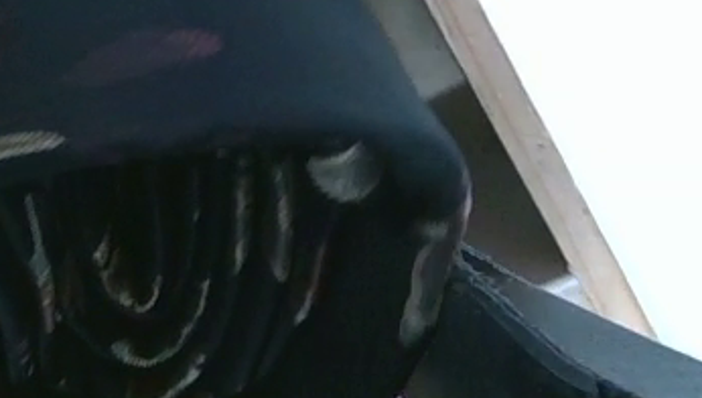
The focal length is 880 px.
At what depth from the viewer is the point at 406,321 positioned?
111 mm

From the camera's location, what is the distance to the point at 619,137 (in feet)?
0.65

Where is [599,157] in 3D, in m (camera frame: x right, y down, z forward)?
(0.051, -0.009, 0.200)

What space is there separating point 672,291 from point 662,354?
0.438 ft

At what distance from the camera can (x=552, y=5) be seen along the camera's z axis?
18.1 cm

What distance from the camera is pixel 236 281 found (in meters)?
0.11

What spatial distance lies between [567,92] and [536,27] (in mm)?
16

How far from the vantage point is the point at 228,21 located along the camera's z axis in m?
0.09

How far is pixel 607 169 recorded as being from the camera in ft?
0.66

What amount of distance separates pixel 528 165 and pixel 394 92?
0.176 feet

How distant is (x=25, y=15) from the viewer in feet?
0.30

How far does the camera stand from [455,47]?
132 millimetres

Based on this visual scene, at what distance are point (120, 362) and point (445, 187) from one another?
0.05m

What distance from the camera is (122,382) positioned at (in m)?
0.12

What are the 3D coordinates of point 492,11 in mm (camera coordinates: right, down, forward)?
(27, -38, 181)

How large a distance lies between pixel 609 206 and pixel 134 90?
5.71 inches

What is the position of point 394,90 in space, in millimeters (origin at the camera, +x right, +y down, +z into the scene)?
(4, -12, 95)

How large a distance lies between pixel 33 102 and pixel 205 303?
41 millimetres
